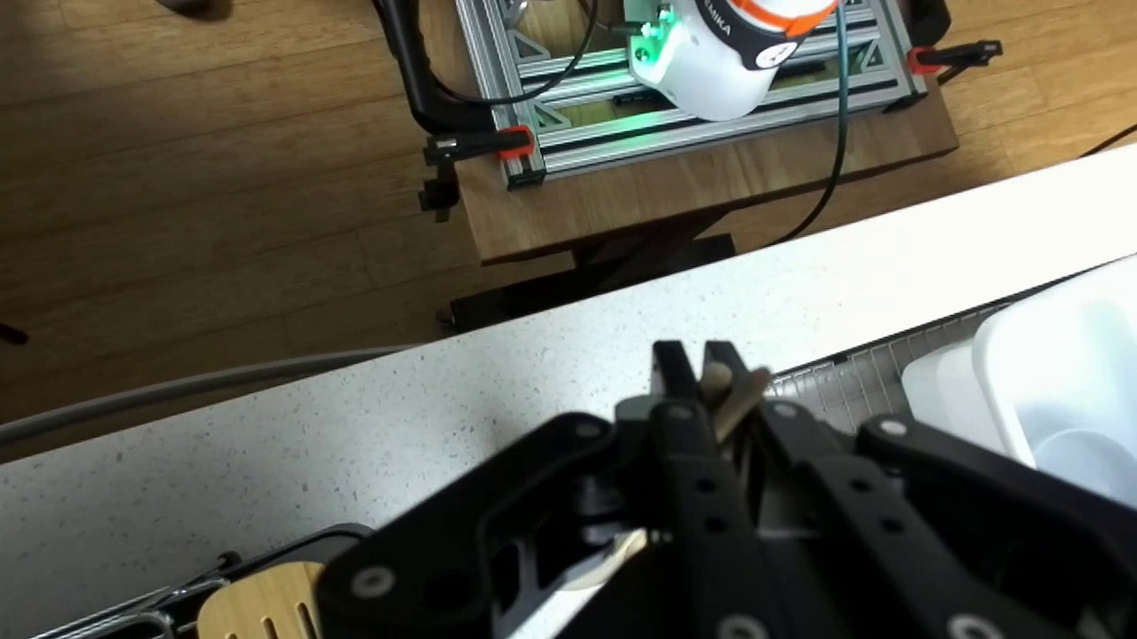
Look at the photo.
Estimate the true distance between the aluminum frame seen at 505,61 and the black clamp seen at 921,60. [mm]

It comes to 480 mm.

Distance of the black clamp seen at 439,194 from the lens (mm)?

Close to 724 mm.

